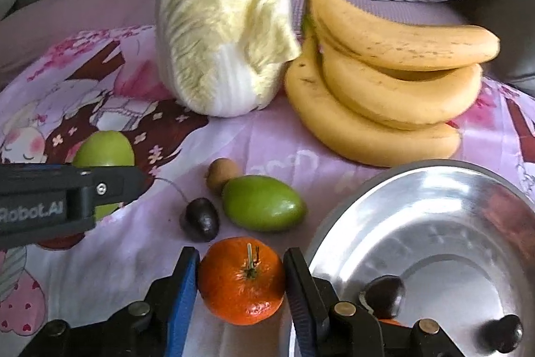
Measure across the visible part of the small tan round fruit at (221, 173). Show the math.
True span ≈ 2.7 cm
Edges: (208, 186), (234, 161)
Apparent span = √((234 - 208)² + (186 - 161)²) = 36 px
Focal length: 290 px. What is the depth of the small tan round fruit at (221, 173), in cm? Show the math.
Distance = focal length · true span / apparent span = 290 · 2.7 / 36 = 21.8 cm
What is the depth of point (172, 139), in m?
0.261
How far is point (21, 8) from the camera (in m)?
1.095
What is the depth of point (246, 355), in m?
0.149
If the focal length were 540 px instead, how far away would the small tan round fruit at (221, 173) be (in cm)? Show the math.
Distance = focal length · true span / apparent span = 540 · 2.7 / 36 = 40.5 cm
